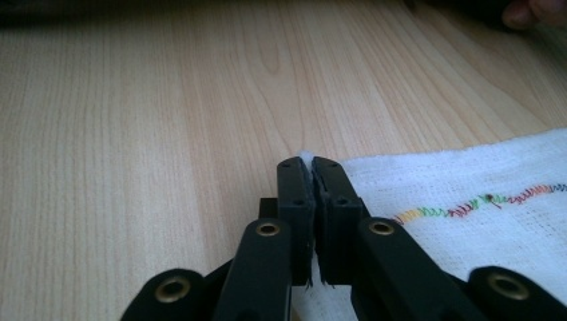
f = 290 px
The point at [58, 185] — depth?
105mm
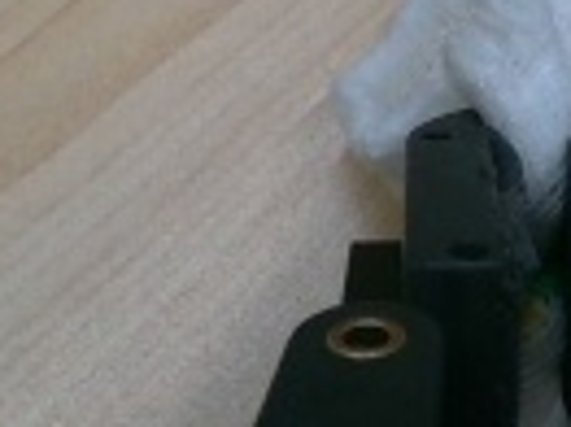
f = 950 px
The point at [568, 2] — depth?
106mm
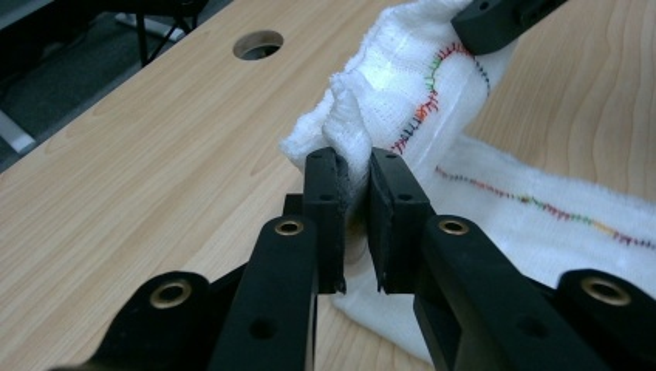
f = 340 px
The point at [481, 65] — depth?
140mm
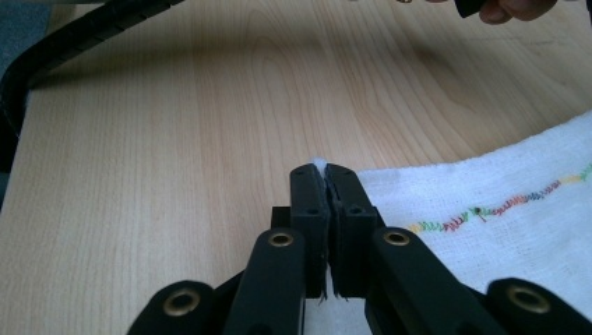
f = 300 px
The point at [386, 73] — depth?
207mm
